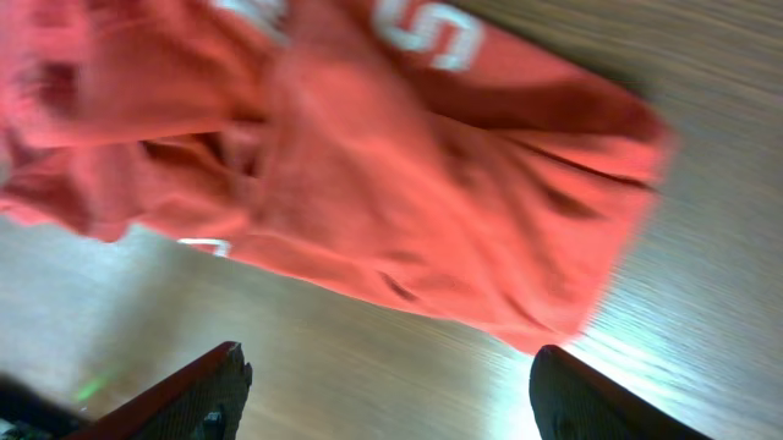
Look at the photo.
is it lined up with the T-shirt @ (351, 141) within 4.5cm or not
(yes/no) Yes.
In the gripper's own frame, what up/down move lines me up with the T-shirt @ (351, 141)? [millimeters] 24mm up.
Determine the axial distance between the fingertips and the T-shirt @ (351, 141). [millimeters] About 126mm.
